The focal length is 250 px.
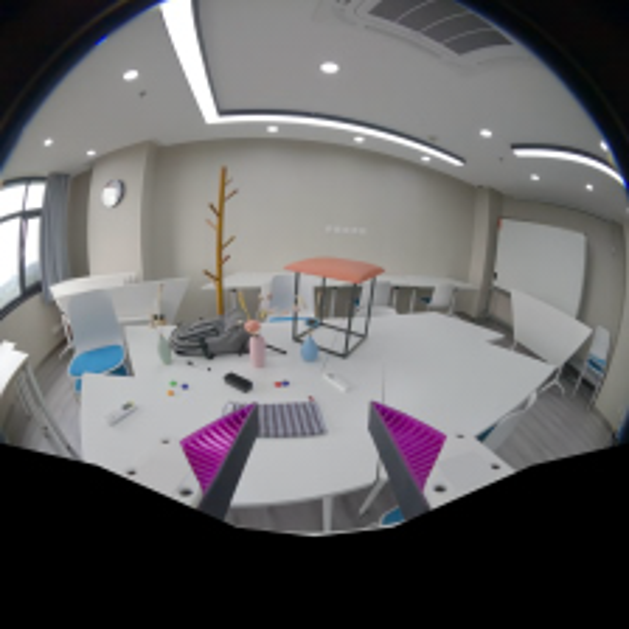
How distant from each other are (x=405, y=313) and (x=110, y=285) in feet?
14.320

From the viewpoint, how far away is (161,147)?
7.108 ft

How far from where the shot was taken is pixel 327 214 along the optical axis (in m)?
3.172

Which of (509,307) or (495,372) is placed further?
(509,307)

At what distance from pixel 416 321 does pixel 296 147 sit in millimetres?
2629

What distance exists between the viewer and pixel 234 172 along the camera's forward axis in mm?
2641

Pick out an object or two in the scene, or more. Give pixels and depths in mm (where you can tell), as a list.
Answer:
- small grey towel (285,419): 815 mm
- blue chair (99,343)
- white table (422,366): 1223 mm
- whiteboard (540,268)
- pink bottle (254,341): 1093 mm
- wooden coat stand (220,228): 1521 mm

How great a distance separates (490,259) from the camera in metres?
3.825

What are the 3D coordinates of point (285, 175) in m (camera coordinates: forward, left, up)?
(2.826, 0.388, 1.797)

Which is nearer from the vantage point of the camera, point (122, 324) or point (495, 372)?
point (495, 372)

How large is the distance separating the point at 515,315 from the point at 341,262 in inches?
117.50

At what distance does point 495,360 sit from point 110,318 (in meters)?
2.559

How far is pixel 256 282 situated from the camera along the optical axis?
2.769m

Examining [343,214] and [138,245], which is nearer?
[138,245]

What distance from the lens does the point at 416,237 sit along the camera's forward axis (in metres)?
3.636

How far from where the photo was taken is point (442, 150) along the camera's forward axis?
2143 millimetres

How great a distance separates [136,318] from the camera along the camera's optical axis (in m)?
1.715

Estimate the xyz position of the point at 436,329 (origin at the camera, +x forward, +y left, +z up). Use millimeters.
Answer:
(1756, -951, -127)
